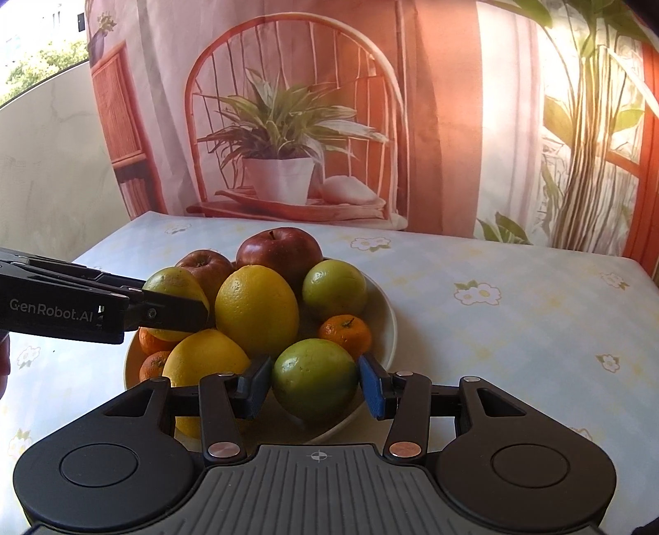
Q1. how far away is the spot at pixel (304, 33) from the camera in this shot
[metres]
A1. 0.328 metres.

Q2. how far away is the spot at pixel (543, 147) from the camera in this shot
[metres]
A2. 0.308 metres.

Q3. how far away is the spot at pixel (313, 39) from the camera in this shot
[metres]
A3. 0.331 metres.

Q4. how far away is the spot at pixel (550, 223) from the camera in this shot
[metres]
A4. 0.364 metres.

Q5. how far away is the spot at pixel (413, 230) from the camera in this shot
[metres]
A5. 0.470 metres.

